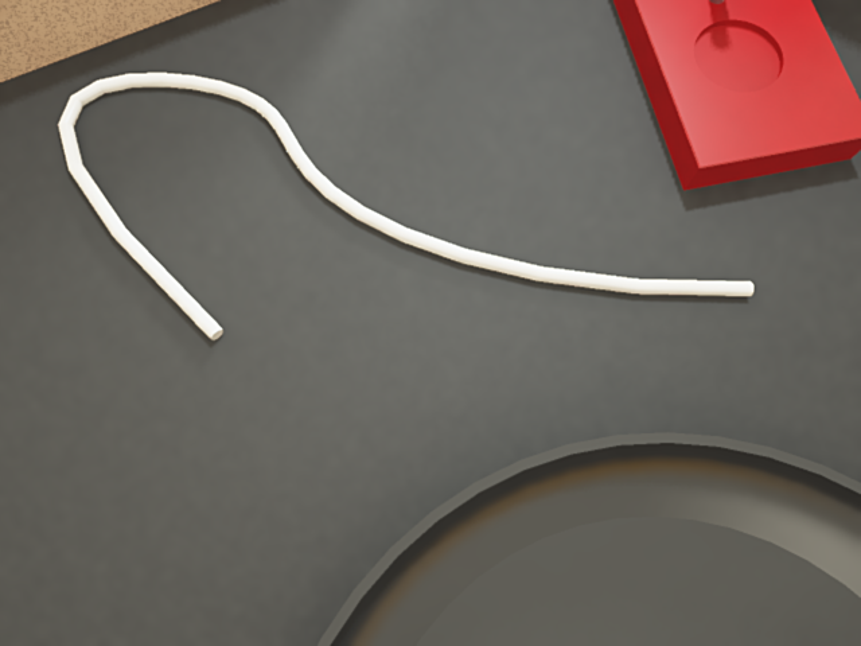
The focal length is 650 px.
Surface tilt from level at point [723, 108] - 0°
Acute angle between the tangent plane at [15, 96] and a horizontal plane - 0°
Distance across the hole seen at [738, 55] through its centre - 3.8 centimeters
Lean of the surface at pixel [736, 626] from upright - 90°
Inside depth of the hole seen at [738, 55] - 0.3 centimeters
